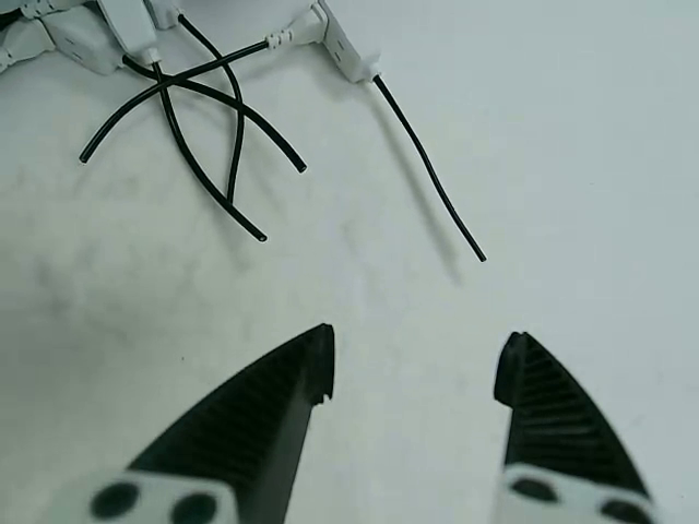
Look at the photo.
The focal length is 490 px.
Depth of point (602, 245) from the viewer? 0.311 meters
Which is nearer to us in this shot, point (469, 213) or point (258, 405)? Point (258, 405)
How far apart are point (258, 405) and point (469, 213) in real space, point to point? 0.231 meters
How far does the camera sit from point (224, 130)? 0.293 meters
